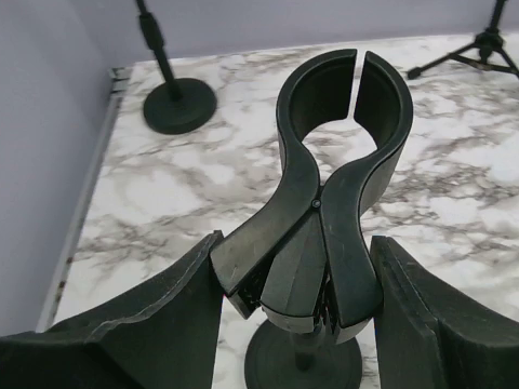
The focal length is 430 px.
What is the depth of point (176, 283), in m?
0.097
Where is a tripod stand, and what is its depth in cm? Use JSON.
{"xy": [488, 42], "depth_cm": 59.2}
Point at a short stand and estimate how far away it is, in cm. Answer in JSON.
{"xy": [303, 379], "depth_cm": 38.5}
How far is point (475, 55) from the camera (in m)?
0.672
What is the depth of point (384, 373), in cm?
11.8
